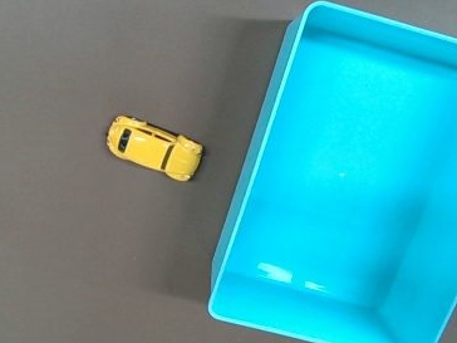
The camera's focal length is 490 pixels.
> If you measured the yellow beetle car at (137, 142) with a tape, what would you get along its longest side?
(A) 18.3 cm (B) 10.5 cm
B
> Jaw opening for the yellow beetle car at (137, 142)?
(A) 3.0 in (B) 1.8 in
B
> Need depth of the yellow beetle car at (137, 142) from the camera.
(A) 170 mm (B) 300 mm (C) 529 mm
C
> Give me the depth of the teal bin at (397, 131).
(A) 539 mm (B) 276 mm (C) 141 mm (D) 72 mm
A
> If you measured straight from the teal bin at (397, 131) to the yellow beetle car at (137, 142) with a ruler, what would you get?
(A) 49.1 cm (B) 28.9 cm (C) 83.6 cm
B
